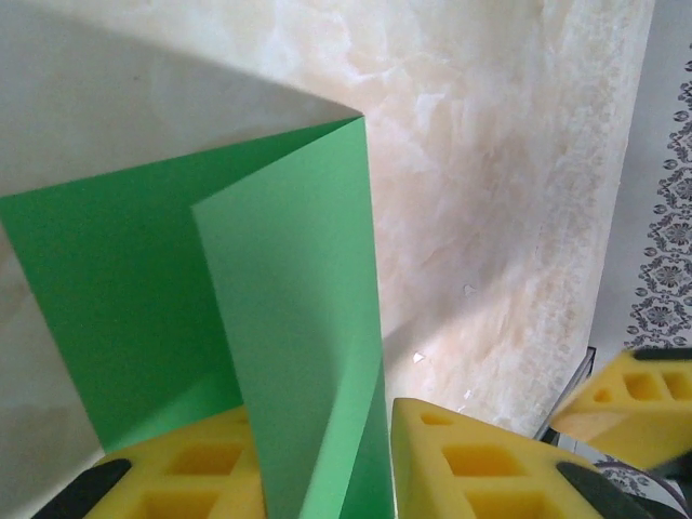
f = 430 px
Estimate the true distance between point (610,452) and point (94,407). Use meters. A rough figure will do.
0.19
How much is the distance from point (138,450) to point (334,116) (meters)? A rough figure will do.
0.10
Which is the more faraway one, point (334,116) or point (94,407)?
point (334,116)
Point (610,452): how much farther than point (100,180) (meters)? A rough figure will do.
0.09
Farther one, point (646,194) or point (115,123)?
point (646,194)
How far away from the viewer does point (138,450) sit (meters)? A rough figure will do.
0.07
